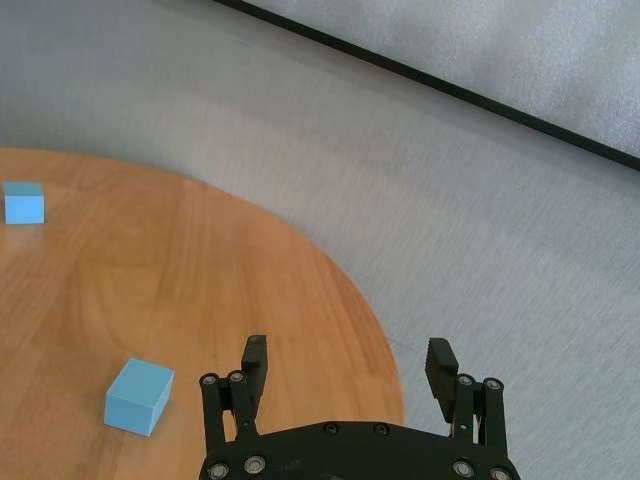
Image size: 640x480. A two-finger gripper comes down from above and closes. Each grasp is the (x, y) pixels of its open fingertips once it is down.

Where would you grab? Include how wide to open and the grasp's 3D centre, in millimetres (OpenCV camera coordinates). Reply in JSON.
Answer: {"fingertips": [[99, 392], [179, 418]], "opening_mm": 55, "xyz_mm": [-119, 108, 258]}

